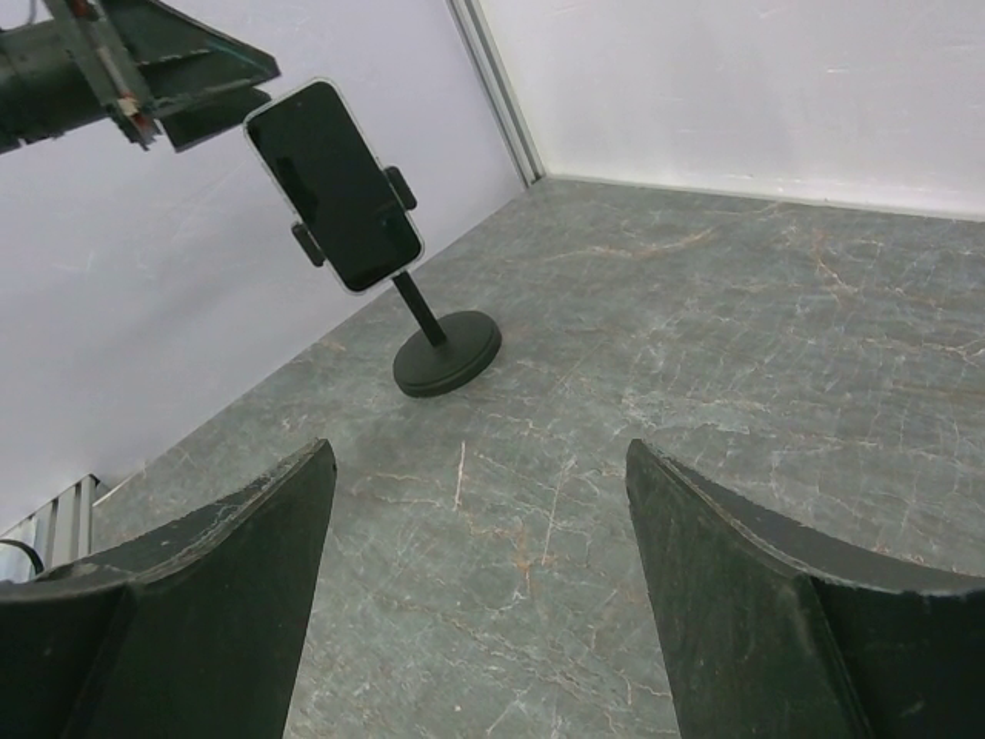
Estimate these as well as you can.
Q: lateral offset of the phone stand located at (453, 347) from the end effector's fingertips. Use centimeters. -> 3.1 centimeters to the left.
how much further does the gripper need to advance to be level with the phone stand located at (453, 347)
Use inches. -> 12.1 inches.
